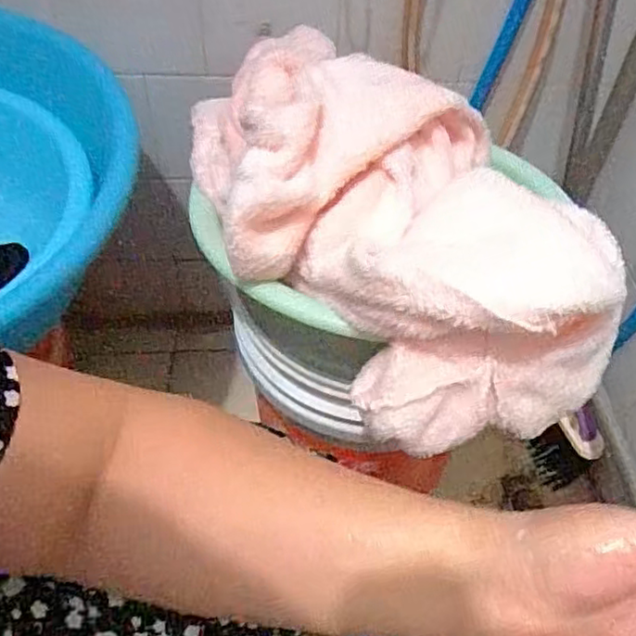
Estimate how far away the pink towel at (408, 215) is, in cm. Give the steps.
Endpoints: (236, 71), (585, 403)
Actual size ≈ 36.4 cm
Size in the image = √((585 − 236)² + (403 − 71)²) = 482 px
Focal length ≈ 640 px
Depth = focal length × actual size / size in the image = 640 × 36.4 / 482 = 48.3 cm
